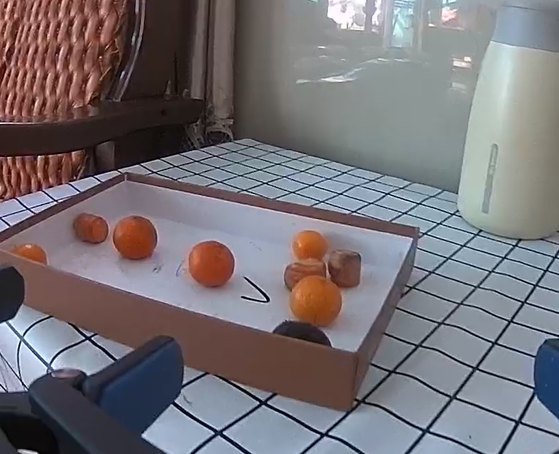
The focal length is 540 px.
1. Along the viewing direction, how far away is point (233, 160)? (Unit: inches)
33.2 inches
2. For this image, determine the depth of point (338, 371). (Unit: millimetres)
317 millimetres
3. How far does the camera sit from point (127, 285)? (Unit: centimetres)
47.0 centimetres
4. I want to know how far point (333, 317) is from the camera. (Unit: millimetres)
411 millimetres
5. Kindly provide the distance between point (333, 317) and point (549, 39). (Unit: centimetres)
37.6 centimetres
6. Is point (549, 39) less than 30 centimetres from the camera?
No
